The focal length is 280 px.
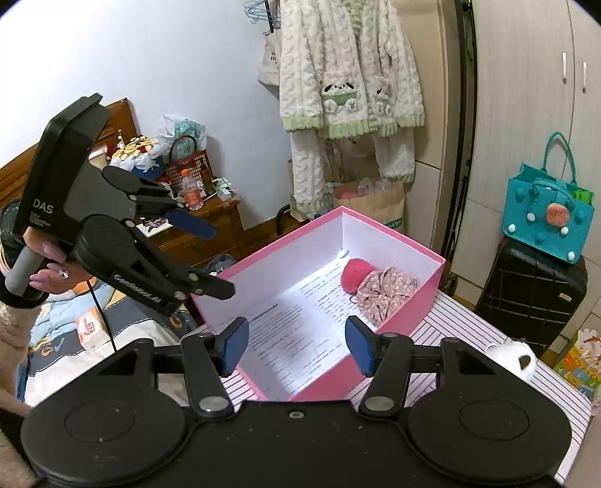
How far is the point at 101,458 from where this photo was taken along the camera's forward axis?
0.033 metres

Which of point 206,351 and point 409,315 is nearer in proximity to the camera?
point 206,351

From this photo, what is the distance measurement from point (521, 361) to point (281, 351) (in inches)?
12.87

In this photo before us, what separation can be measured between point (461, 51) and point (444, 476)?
84.5 cm

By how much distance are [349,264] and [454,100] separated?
3.114 ft

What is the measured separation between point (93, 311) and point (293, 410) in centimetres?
95.8

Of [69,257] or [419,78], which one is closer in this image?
[69,257]

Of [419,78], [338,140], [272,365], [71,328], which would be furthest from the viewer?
[338,140]

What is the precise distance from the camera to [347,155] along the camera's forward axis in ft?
4.574

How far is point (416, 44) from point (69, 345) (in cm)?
169.5

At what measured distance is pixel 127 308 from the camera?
0.801 m

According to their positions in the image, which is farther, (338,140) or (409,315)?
(338,140)

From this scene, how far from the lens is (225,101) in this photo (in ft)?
3.902

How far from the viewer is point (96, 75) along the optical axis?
0.782m

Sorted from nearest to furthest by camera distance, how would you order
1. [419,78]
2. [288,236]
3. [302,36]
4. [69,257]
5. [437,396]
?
[437,396], [69,257], [288,236], [302,36], [419,78]

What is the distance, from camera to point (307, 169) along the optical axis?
0.969 meters

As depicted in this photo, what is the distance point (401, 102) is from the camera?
0.864 m

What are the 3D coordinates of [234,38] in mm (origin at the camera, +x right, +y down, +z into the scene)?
(-295, -1083, 1014)

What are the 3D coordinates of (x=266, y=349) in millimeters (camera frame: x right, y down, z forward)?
(-41, 127, 391)

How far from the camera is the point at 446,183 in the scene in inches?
43.35

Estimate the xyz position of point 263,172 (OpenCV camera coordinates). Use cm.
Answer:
(-17.7, -49.9, 151.3)

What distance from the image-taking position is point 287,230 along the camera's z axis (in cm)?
176.9

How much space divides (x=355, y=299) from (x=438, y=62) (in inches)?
38.96
